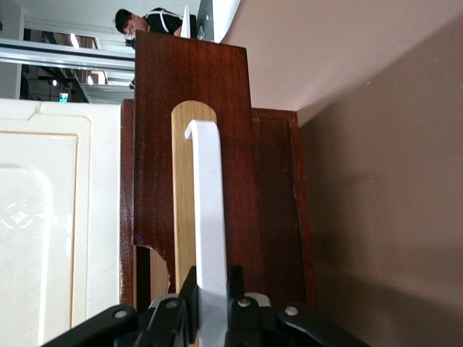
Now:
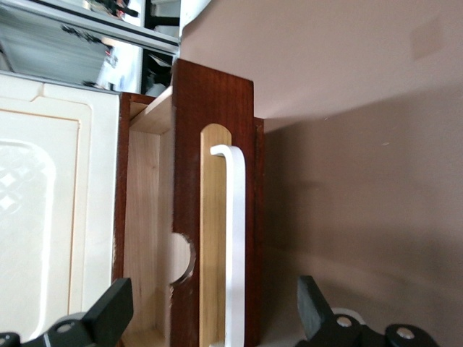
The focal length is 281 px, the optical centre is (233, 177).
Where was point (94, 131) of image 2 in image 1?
[93, 145]
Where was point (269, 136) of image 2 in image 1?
[304, 130]
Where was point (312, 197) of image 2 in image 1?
[365, 195]
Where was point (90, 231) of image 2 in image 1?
[91, 257]
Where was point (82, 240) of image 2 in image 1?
[84, 267]
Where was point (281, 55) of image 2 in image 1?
[305, 28]
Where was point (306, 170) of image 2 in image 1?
[351, 159]
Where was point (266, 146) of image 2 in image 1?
[302, 141]
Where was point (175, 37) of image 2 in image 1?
hidden
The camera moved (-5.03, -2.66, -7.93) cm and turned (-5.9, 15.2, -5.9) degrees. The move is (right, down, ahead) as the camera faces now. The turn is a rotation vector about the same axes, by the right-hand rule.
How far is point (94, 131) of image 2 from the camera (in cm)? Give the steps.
In image 1: (93, 145)
Lens distortion: small
Without the rotation = (93, 145) rotated by (5.9, -15.2, 5.9) degrees = (-15, 84)
Shift in x = -15 - 94 = -109 px
Pixels from centre = -15 - 233 = -248 px
Depth = (focal length * move right - pixels from centre * move ahead) / shift = (281 * (-5.03) - (-248) * (-7.93)) / (-109) = (-1413.43 - 1966.64) / (-109) = -3380.07 / (-109) = 31.0 cm
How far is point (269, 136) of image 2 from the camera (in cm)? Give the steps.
In image 1: (304, 130)
Lens distortion: small
Without the rotation = (304, 130) rotated by (5.9, -15.2, 5.9) degrees = (235, 105)
Shift in x = 235 - 269 = -34 px
Pixels from centre = 235 - 233 = 2 px
Depth = (focal length * move right - pixels from centre * move ahead) / shift = (281 * (-5.03) - 2 * (-7.93)) / (-34) = (-1413.43 - (-15.86)) / (-34) = -1397.57 / (-34) = 41.1 cm
